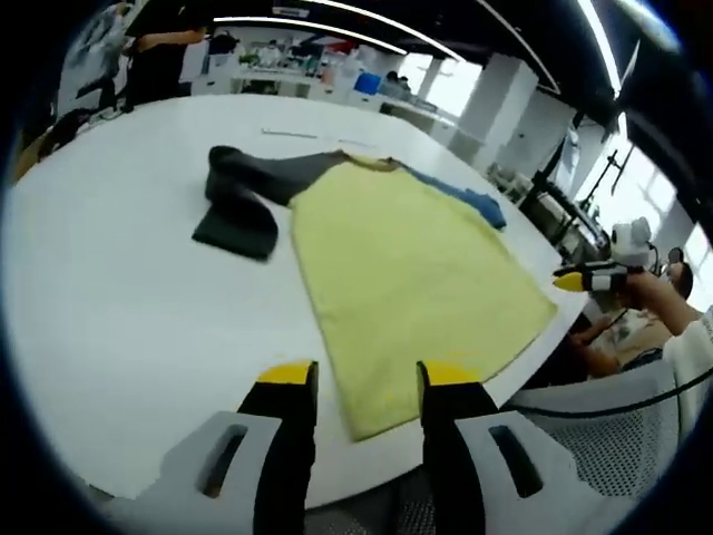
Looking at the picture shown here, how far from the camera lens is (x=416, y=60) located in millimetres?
4223

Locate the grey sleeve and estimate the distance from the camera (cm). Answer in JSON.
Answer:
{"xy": [240, 206], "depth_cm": 21.1}

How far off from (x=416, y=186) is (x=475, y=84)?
519.2 centimetres

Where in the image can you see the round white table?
(123, 279)

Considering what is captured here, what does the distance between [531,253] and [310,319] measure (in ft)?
1.601

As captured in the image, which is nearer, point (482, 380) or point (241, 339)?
point (241, 339)

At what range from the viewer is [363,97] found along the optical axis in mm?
2015

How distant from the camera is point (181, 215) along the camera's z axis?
0.653 ft

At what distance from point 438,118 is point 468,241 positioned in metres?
3.074

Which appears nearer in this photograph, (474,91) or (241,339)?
(241,339)

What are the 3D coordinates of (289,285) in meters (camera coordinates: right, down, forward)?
(-0.066, 0.020, 0.192)

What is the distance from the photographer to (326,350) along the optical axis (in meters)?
0.164

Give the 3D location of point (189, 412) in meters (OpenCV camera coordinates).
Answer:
(-0.111, 0.095, 0.094)

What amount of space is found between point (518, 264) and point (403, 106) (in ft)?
9.035

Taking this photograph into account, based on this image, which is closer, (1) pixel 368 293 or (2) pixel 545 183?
(1) pixel 368 293

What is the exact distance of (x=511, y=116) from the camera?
3.136m

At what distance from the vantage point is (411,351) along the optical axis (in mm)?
183

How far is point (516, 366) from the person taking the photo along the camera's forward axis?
0.203 m

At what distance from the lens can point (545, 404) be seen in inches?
5.61
